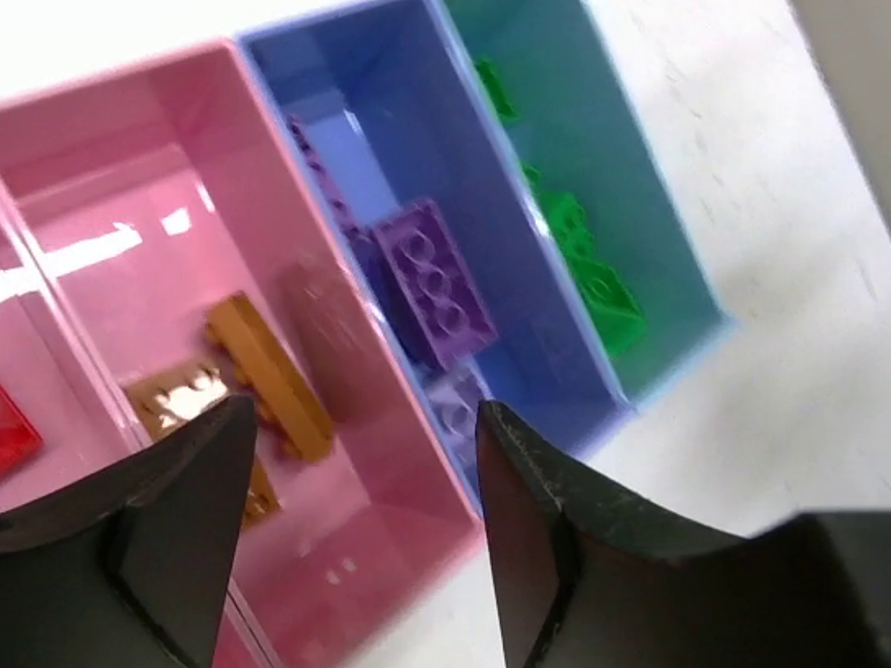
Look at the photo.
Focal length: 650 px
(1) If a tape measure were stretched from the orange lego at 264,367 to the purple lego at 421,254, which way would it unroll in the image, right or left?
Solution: right
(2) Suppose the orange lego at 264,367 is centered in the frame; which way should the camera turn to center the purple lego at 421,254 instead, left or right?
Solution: right
